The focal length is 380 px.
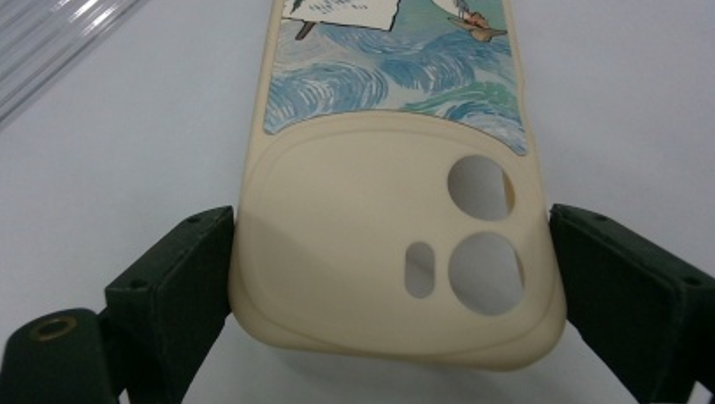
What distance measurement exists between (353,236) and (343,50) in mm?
48

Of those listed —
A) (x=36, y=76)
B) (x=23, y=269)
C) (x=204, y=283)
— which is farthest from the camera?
(x=36, y=76)

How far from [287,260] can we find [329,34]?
5.9 cm

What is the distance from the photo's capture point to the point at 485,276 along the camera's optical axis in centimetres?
11.7

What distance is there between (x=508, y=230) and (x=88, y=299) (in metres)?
0.134

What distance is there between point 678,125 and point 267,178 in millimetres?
155

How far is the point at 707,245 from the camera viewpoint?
129 millimetres

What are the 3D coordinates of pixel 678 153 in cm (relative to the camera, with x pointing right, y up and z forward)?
(11.9, 1.8, 14.0)

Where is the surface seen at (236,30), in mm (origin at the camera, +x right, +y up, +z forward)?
(-51, 73, 161)

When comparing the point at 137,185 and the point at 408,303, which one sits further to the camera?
the point at 137,185

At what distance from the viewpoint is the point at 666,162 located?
0.139m

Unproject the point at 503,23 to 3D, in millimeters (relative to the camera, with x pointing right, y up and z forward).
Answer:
(41, 50, 106)

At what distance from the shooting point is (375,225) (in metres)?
0.079

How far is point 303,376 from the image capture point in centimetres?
12.0

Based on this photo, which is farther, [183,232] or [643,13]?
[643,13]

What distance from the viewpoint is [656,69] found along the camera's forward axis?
0.495 feet

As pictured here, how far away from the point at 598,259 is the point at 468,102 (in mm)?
44

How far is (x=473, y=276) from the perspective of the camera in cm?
11.8

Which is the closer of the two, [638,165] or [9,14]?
[638,165]

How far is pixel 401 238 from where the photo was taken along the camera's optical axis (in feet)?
0.257

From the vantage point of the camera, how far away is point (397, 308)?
7.7 cm

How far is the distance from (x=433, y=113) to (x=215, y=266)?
0.058m

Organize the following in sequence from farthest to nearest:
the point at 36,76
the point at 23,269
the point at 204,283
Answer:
the point at 36,76, the point at 23,269, the point at 204,283
